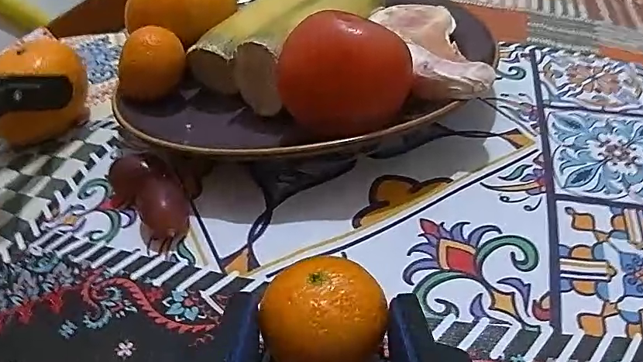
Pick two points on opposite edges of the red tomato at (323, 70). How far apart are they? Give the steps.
Actual size: about 4.8 cm
Edge pixels: (280, 52), (403, 103)
Size in pixels = sqrt((403 - 280)^2 + (103 - 52)^2) = 133 px
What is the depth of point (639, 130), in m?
0.191
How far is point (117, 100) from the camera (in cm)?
21.9
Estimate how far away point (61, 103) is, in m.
0.223
